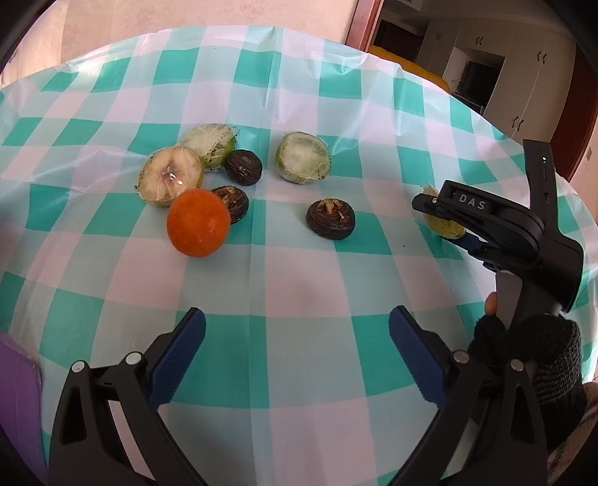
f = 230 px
Using only one horizontal arrow key, which one, left or right, walks a crosshair from the orange at column 198, row 220 onto the dark fruit at column 331, row 218? Answer in JSON.
Answer:
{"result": "right"}
For a narrow frame that holds only half the photo, right or left, which half should go in so the orange at column 198, row 220 is included? Answer in JSON.
Answer:
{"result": "left"}
